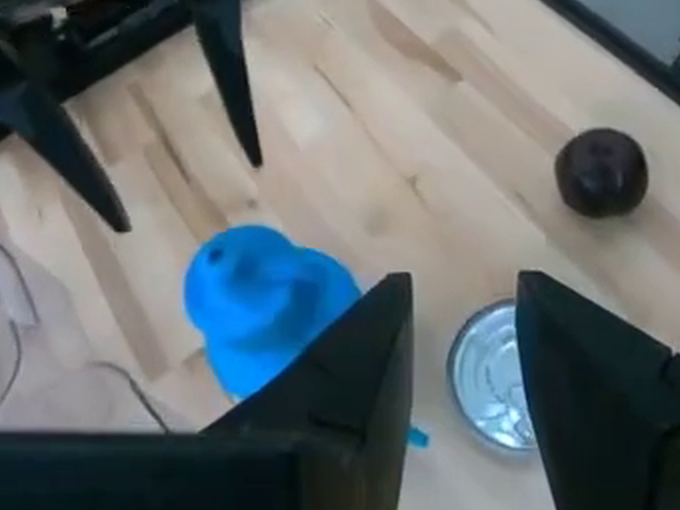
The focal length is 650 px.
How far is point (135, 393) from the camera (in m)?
0.415
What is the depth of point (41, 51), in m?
0.543
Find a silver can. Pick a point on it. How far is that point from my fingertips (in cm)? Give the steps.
Where the fingertips would meet: at (467, 295), depth: about 11.0 cm
Silver can: at (485, 367), depth: about 36.0 cm
Forward = object depth - fingertip depth = 36.0 - 11.0 = 25.0 cm
Right of the fingertips: about 3.3 cm
Down from the fingertips: about 8.4 cm
Total distance = sqrt(forward^2 + right^2 + down^2) = sqrt(25.0^2 + 3.3^2 + 8.4^2) = 26.6 cm
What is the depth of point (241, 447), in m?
0.035
